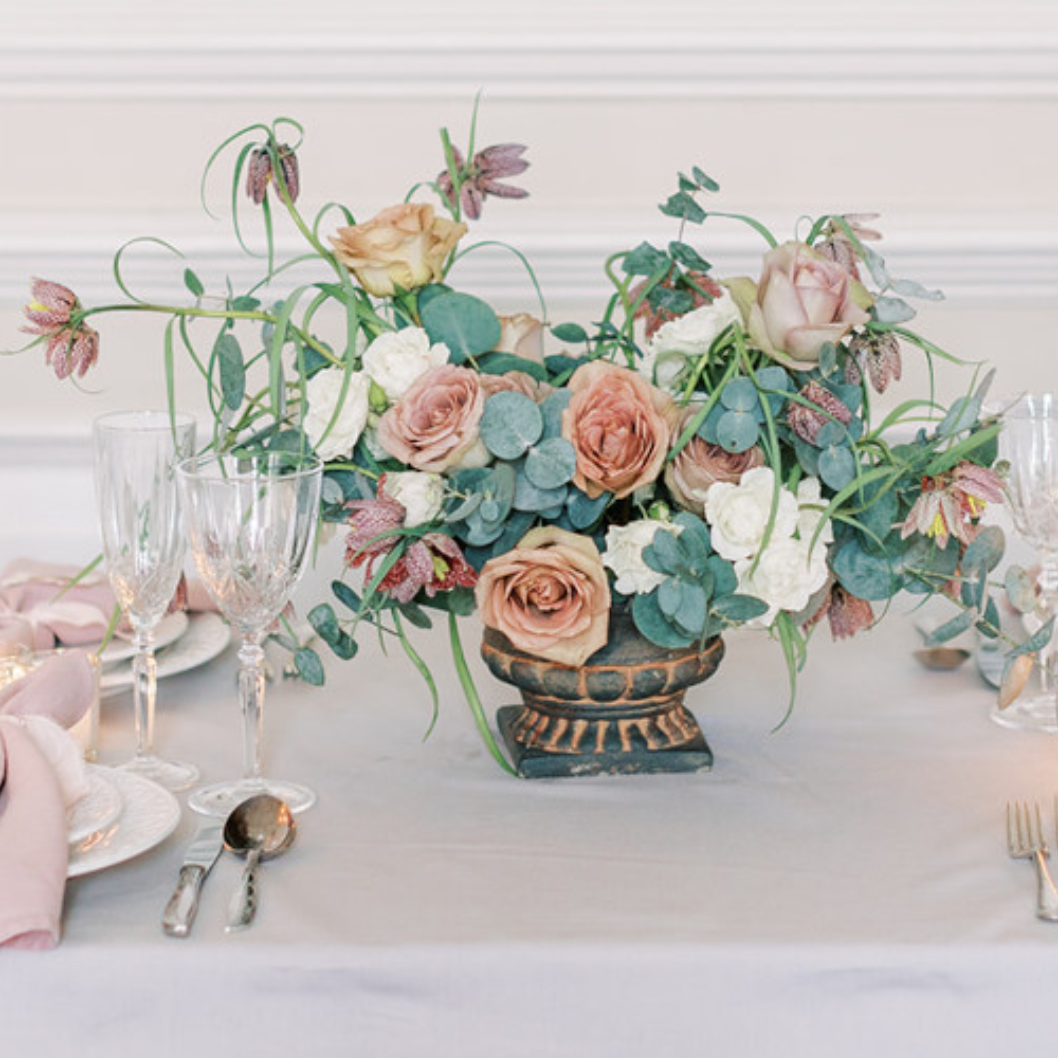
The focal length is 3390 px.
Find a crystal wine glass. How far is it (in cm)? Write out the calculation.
Pixel: (144, 557)
Opposite edges: (136, 413), (161, 786)
Span in pixels = sqrt((161 - 136)^2 + (786 - 413)^2) = 374 px
Real span: about 21.9 cm
Distance from the camera = focal length * real span / span in pixels = 3390 * 21.9 / 374 = 198.5 cm
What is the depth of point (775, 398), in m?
1.95
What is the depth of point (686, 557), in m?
1.95
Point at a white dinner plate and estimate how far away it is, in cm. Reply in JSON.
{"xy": [89, 826], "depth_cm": 187.9}
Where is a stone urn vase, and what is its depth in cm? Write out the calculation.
Pixel: (602, 705)
Opposite edges: (500, 709), (718, 667)
Span in pixels = sqrt((718 - 500)^2 + (709 - 667)^2) = 222 px
Real span: about 13.6 cm
Distance from the camera = focal length * real span / span in pixels = 3390 * 13.6 / 222 = 207.7 cm
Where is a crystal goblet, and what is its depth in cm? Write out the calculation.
Pixel: (250, 580)
Opposite edges: (248, 796), (250, 453)
Span in pixels = sqrt((250 - 248)^2 + (796 - 453)^2) = 343 px
Real span: about 19.5 cm
Distance from the camera = focal length * real span / span in pixels = 3390 * 19.5 / 343 = 192.7 cm
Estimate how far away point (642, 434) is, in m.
1.92
